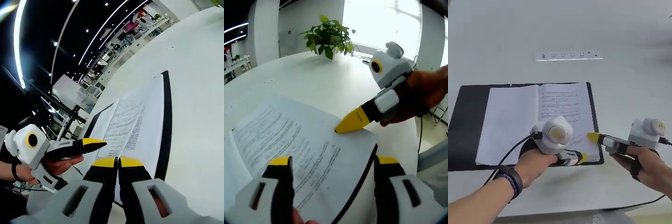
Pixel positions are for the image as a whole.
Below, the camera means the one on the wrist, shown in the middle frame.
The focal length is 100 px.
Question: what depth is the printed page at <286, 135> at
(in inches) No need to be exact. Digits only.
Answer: 7

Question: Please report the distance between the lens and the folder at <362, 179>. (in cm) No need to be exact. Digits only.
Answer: 13

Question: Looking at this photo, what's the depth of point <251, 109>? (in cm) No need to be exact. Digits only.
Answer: 22

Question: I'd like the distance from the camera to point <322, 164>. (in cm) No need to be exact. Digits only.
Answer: 14

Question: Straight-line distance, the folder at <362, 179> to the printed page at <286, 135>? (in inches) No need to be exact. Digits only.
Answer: 6

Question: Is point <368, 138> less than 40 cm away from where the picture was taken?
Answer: Yes

